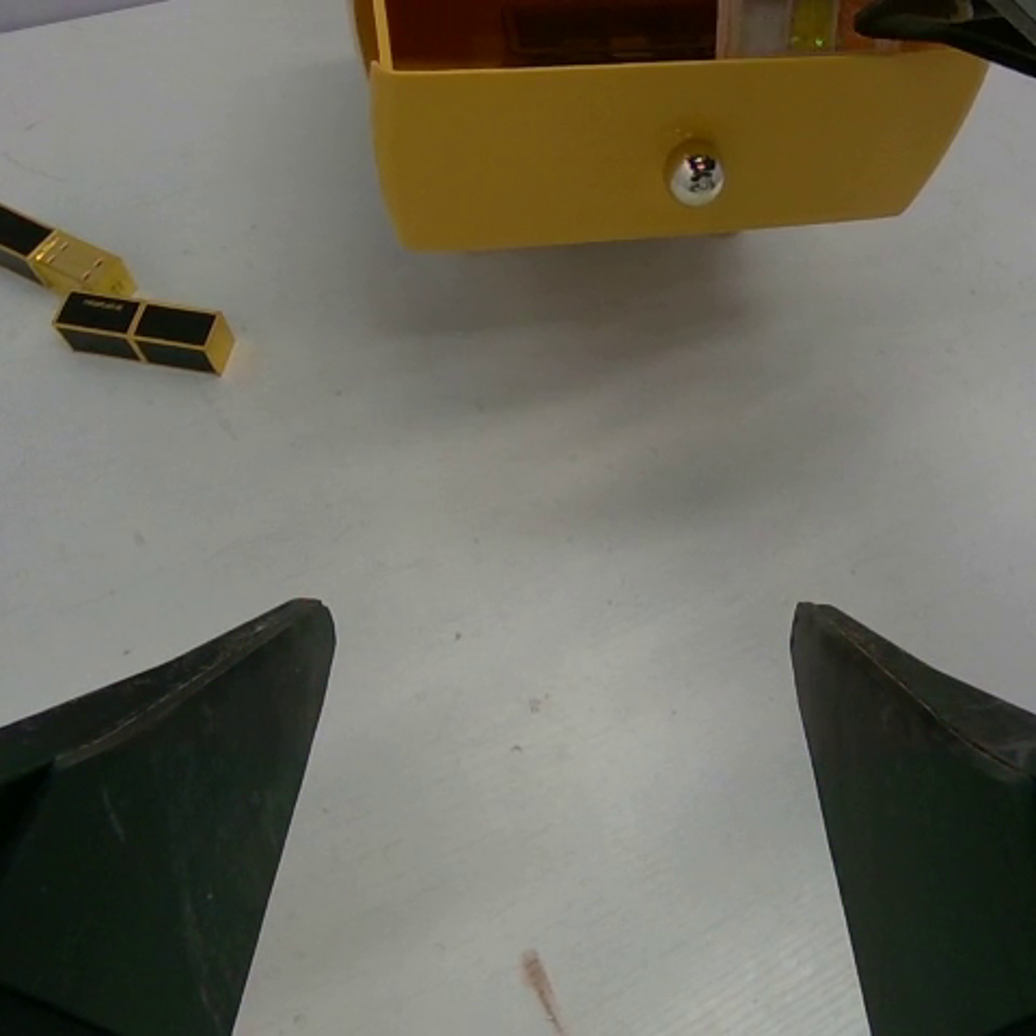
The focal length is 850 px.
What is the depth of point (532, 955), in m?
0.321
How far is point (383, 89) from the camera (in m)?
0.275
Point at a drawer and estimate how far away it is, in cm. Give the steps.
Pixel: (497, 156)
Edges: (374, 123), (934, 170)
Apparent span = √((934 - 374)² + (170 - 123)²) = 562 px
True span ≈ 21.5 cm
Distance = focal length · true span / apparent span = 850 · 21.5 / 562 = 32.5 cm
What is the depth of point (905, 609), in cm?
39.5
